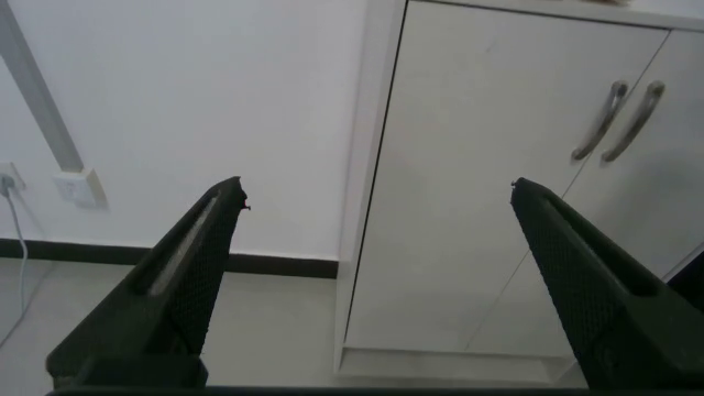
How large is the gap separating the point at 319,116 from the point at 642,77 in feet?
1.29

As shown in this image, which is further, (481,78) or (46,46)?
(46,46)

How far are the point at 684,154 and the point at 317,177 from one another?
47.6 cm

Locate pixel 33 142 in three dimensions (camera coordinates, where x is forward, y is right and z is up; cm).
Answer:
(57.4, -51.1, 9.5)

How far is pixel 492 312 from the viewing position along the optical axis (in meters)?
0.53

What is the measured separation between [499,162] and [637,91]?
0.408 ft

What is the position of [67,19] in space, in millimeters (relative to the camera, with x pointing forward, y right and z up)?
(470, -373, 240)

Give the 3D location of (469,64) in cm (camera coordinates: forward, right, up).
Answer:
(28.5, 9.4, 10.9)

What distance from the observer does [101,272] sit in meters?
0.73

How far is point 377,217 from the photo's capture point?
1.266 feet

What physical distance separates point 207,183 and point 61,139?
8.90 inches

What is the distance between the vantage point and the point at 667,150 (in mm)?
345

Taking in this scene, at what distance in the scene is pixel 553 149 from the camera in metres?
0.34

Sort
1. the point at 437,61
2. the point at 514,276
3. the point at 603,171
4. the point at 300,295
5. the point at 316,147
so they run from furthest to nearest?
the point at 300,295 → the point at 316,147 → the point at 514,276 → the point at 603,171 → the point at 437,61

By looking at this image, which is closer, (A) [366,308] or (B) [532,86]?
(B) [532,86]

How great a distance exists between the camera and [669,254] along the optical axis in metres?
0.44

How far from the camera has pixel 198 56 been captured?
502 mm

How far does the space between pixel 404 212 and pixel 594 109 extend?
0.20 m

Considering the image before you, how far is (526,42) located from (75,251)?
847 millimetres

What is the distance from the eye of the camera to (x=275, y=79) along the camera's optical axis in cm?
52.4

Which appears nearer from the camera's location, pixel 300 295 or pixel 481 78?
pixel 481 78

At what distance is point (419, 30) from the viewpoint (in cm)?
26.6

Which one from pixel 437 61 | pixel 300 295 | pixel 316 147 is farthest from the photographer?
pixel 300 295
